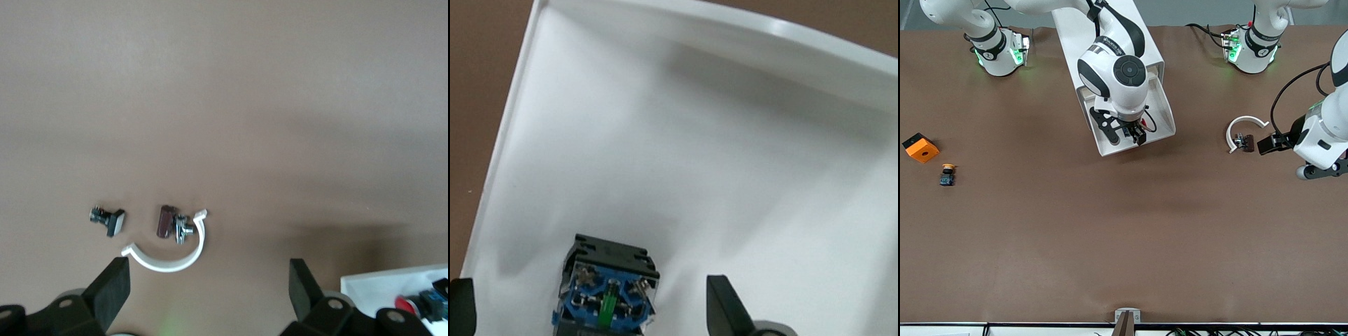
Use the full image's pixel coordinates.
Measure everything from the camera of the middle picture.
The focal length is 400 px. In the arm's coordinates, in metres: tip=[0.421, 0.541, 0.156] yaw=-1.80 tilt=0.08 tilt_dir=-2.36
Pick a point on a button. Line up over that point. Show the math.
Button: at (603, 302)
Where the gripper would land: (590, 283)
Offset right in the picture ≈ 0.004 m
Offset up in the picture ≈ 0.000 m
Picture right, in the arm's axes = (cos(yaw), sin(yaw)) = (cos(-1.80), sin(-1.80)) = (-0.227, -0.974)
Picture up, in the arm's axes = (-sin(yaw), cos(yaw)) = (0.974, -0.227)
Move = offset right * picture right + offset up * picture up = 0.004 * (-0.227, -0.974) + 0.000 * (0.974, -0.227) = (-0.001, -0.004) m
Goal = tip + move = (0.421, 0.541) + (-0.001, -0.004) = (0.420, 0.537) m
Length of the move = sqrt((-0.001)^2 + (-0.004)^2) = 0.004 m
Lined up to begin with (within 0.02 m)? 0.004 < 0.02, so yes
